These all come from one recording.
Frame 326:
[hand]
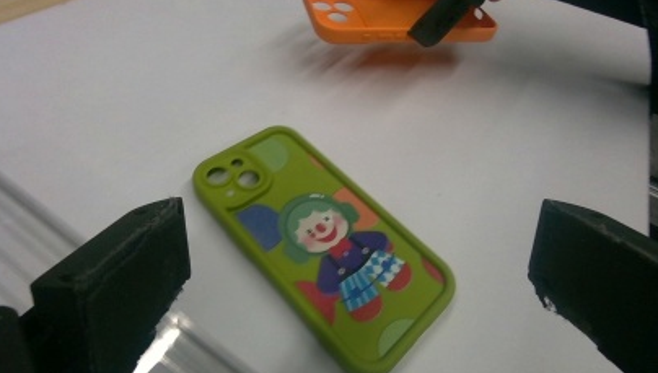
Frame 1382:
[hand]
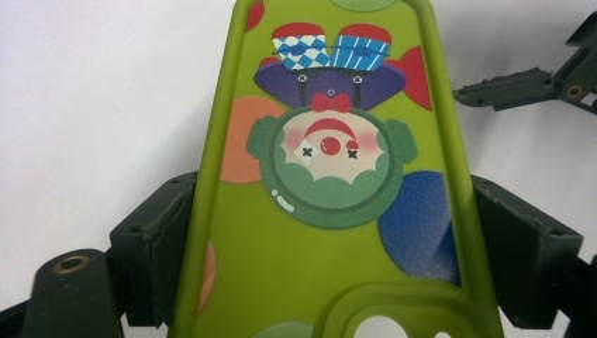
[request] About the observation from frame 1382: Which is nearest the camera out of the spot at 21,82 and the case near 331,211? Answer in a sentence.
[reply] Of the spot at 21,82 and the case near 331,211, nearest the camera position is the case near 331,211.
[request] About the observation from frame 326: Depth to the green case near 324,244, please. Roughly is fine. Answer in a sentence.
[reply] The range from the camera to the green case near 324,244 is 19 centimetres.
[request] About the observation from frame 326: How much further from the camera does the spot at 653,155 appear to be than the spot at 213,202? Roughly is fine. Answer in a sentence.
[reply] The distance from the camera to the spot at 653,155 exceeds that to the spot at 213,202 by 10 centimetres.
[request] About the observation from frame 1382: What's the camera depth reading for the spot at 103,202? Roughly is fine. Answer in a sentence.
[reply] From where the picture was taken, the spot at 103,202 is about 18 centimetres away.
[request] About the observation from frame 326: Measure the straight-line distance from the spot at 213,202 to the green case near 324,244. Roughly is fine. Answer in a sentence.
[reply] The spot at 213,202 and the green case near 324,244 are 7 centimetres apart.
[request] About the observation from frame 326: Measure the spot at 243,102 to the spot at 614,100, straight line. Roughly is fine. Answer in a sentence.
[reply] Taking depth into account, the spot at 243,102 and the spot at 614,100 are 35 centimetres apart.
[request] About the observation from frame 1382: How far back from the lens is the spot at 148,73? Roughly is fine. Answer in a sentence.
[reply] The range from the camera to the spot at 148,73 is 22 centimetres.
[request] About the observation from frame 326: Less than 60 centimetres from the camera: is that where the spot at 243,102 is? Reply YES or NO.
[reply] YES
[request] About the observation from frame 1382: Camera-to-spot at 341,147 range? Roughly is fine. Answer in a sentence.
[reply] The range from the camera to the spot at 341,147 is 9 centimetres.
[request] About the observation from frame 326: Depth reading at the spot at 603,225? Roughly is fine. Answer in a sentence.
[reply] The depth of the spot at 603,225 is 7 centimetres.
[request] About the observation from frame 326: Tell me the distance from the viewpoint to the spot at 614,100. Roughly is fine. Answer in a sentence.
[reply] The range from the camera to the spot at 614,100 is 34 centimetres.
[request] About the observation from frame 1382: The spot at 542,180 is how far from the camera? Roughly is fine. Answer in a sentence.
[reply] From the lens, the spot at 542,180 is about 20 centimetres away.
